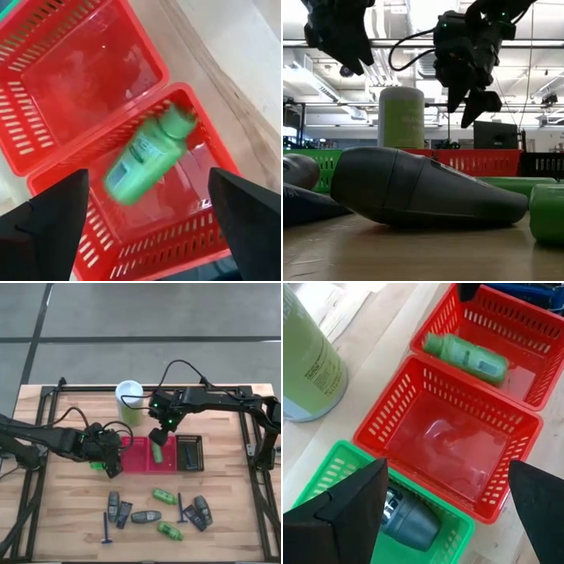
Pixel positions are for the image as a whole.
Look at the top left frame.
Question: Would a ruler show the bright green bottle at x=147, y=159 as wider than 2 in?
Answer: Nope

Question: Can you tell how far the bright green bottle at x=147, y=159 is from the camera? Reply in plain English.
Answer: Roughly 7.5 in.

